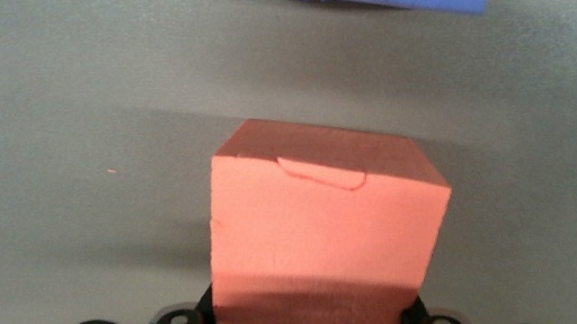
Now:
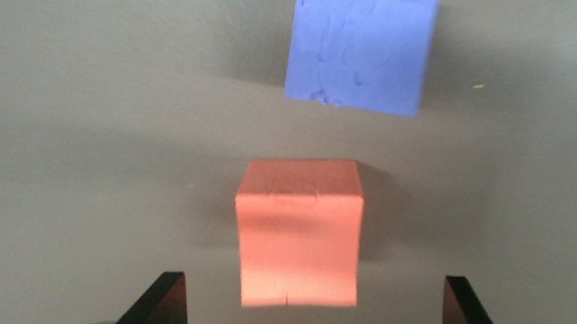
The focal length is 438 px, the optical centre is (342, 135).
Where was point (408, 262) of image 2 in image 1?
[456, 271]
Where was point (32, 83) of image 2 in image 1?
out of view
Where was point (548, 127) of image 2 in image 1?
out of view
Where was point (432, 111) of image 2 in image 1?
[490, 32]
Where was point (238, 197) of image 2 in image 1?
moved
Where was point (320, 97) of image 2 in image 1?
out of view
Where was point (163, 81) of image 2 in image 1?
[46, 1]
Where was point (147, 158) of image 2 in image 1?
[38, 130]
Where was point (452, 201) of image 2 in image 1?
[523, 177]
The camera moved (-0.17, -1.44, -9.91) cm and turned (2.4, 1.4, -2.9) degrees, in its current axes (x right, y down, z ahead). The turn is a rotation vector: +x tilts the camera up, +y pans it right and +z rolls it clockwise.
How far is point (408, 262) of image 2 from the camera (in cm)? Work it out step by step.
In image 1: (456, 271)
Lens distortion: small
With the camera's turn undone = (456, 271) rotated by (-2.4, -1.4, 2.9) degrees = (439, 296)
Parallax in y = 296 - 262 = 34 px
Pixels from centre = 296 - 135 = 161 px
Depth = (focal length × move down - pixels from centre × move ahead) / parallax = (438 × (-1.44) - 161 × (-9.91)) / 34 = (-630.72 - (-1595.51)) / 34 = 964.79 / 34 = 28.4 cm
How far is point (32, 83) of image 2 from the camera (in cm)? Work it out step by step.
In image 1: out of view, so can't triangulate
Depth by eye ≈ 24.3 cm
